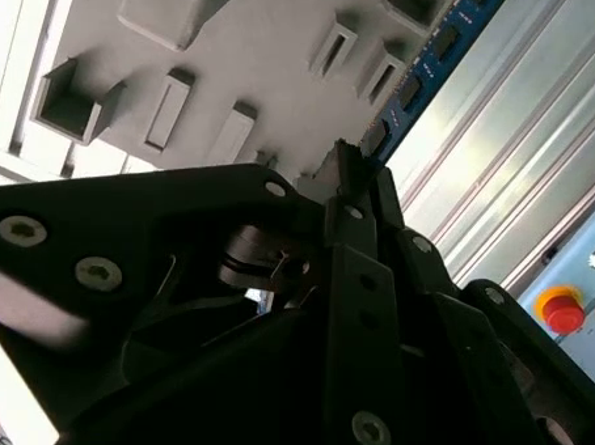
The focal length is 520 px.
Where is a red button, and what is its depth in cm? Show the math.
Position in the image: (564, 316)
Opposite edges: (554, 297), (572, 332)
Apparent size = sqrt((572 - 554)^2 + (332 - 297)^2) = 39 px
Actual size ≈ 3.0 cm
Depth = focal length * actual size / apparent size = 520 * 3.0 / 39 = 40.0 cm
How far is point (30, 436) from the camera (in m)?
0.07
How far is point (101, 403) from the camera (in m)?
0.06
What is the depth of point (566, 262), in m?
0.39
